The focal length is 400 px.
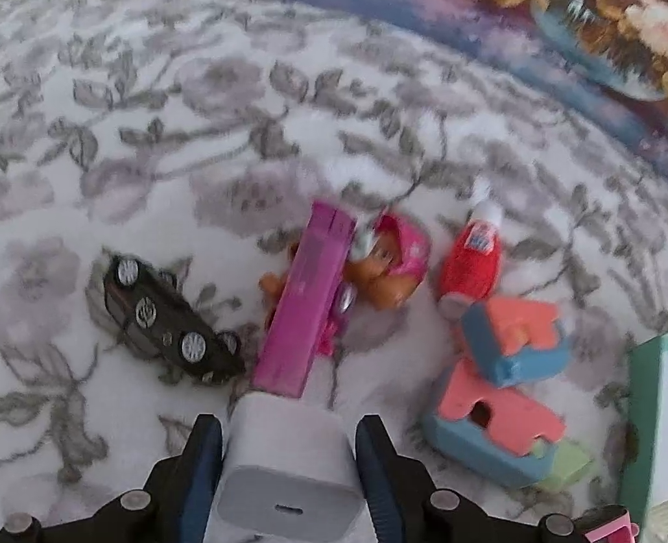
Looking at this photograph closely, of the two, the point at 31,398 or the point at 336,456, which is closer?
the point at 336,456

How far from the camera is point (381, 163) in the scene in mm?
235

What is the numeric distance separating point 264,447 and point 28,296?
15.6 centimetres

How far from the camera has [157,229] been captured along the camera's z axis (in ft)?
0.62

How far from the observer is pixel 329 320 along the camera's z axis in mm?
162

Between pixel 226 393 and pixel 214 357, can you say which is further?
pixel 226 393

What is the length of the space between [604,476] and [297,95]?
31.0cm

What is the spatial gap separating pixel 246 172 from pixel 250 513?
0.565 feet

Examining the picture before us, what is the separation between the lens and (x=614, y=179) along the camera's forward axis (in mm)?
294

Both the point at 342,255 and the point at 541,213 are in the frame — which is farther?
the point at 541,213

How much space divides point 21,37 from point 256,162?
35.8 cm

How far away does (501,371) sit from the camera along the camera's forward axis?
150 millimetres

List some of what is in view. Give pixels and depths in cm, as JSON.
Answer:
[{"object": "white plastic charger cube", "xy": [286, 471], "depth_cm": 9.4}]

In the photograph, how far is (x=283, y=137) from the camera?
0.23m

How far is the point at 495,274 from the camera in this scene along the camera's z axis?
0.642 ft

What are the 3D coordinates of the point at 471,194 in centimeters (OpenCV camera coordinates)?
(8.7, -5.0, 23.8)

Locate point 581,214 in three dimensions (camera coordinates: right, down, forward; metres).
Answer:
(0.186, -0.048, 0.256)

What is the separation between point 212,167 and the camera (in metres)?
0.21
